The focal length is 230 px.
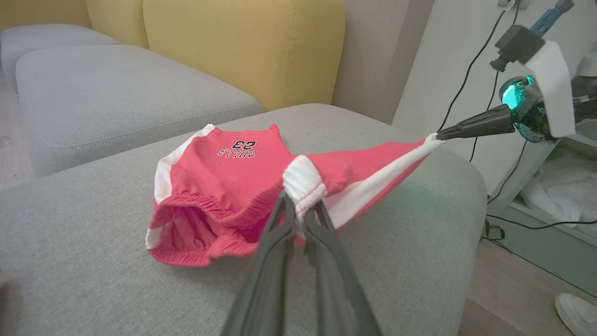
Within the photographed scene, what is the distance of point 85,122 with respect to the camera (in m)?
0.460

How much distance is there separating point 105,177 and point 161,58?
92.8 cm

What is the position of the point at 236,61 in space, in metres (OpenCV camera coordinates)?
(-0.225, -0.421, 0.811)

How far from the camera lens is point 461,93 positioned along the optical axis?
33.78 inches

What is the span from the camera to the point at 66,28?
1487 mm

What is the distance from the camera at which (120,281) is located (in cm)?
18.4

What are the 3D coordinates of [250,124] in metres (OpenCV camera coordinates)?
(-0.102, -0.115, 0.480)

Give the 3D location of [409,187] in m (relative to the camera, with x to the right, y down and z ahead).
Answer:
(0.178, 0.015, 0.363)

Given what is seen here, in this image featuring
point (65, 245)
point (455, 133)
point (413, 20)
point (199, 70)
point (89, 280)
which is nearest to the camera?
point (89, 280)

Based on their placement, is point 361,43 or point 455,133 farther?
point 361,43

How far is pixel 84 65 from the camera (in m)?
0.736

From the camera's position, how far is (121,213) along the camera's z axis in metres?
0.239

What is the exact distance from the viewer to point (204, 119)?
1.947ft

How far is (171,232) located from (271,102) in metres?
0.650

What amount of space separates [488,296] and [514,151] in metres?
0.536

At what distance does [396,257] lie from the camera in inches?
10.00

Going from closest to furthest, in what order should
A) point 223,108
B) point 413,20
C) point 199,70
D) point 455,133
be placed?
point 455,133
point 223,108
point 413,20
point 199,70

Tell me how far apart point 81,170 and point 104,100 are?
0.328 meters

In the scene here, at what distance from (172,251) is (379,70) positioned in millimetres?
859

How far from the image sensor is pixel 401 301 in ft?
0.713

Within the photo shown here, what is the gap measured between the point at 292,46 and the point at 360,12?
1.020ft

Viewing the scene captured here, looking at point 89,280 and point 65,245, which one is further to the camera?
point 65,245

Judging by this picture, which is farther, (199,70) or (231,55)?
(199,70)
